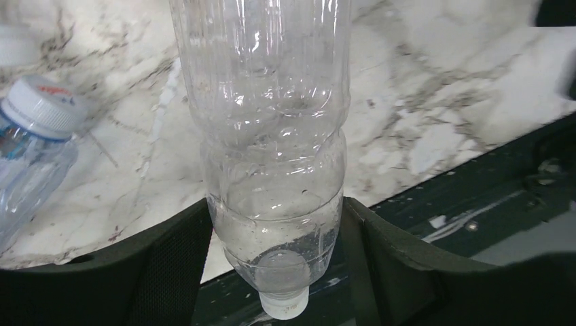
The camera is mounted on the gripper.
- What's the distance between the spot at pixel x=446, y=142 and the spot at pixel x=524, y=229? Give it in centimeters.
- About 17.9 cm
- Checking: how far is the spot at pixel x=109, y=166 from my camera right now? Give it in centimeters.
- About 20.0 cm
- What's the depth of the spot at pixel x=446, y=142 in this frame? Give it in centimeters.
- About 26.8 cm
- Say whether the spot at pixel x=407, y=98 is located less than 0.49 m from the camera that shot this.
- Yes
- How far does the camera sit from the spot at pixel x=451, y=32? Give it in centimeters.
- About 23.0 cm
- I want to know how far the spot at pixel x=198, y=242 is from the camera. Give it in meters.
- About 0.122 m
